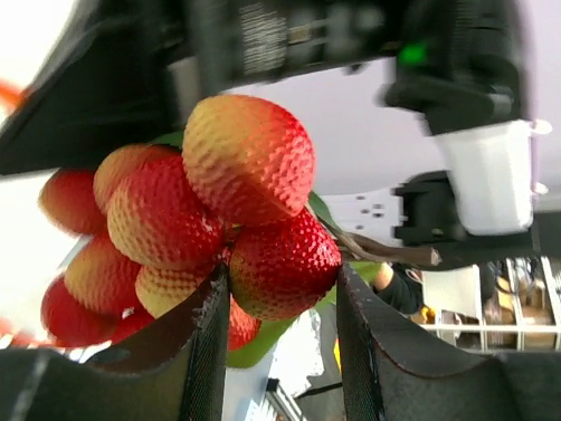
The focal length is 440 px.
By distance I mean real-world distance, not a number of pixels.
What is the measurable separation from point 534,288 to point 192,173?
4649 millimetres

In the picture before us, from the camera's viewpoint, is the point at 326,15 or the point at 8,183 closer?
the point at 326,15

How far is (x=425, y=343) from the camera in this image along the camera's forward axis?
7.8 centimetres

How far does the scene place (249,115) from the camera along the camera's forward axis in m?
0.125

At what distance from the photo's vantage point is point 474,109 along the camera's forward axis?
22.0cm

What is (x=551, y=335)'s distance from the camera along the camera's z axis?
3.829 meters

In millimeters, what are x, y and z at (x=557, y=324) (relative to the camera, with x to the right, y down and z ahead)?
(2515, 1035, 3863)

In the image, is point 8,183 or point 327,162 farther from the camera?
point 327,162

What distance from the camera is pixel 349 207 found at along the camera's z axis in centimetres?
46.8

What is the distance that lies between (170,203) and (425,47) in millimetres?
149

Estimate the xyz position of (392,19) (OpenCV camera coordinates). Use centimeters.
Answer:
(5.2, -8.9, 20.1)

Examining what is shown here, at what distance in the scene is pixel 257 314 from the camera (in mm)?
139

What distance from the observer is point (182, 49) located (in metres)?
0.169

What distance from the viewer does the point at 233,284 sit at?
137 mm

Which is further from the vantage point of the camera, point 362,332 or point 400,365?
point 362,332

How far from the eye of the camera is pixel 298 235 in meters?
0.134

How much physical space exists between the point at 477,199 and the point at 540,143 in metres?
0.433

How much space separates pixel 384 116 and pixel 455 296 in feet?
1.919

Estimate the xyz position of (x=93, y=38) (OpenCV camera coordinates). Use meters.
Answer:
(-0.071, -0.065, 0.165)

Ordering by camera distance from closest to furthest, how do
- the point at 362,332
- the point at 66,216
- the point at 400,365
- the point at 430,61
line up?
the point at 400,365
the point at 362,332
the point at 66,216
the point at 430,61

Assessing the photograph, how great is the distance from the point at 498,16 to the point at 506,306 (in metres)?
4.454

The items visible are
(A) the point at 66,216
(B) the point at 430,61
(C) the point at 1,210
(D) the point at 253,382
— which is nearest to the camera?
(A) the point at 66,216

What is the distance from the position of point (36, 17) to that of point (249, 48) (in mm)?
401
